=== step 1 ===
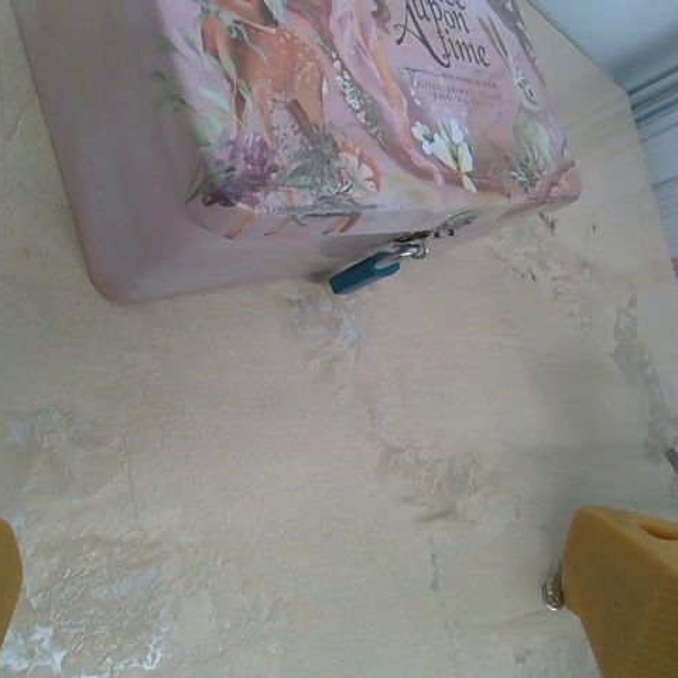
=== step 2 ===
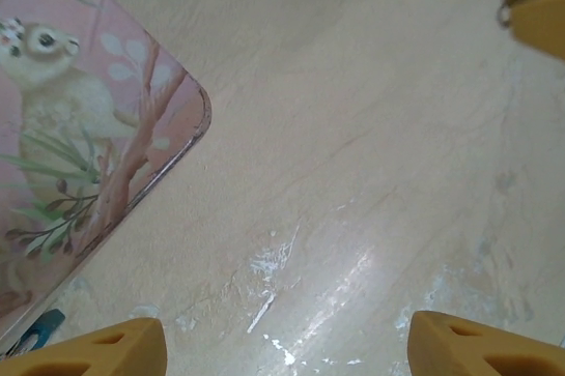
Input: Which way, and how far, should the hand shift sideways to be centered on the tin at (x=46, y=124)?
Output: 78 millimeters left
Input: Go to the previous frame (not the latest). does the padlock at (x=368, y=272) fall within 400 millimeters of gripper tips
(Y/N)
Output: Y
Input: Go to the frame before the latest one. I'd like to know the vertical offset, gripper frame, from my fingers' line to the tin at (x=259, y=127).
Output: 57 millimeters up
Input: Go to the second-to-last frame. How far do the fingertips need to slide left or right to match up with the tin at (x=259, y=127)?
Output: 7 millimeters left
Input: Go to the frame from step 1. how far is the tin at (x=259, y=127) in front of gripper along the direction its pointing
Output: 88 millimeters
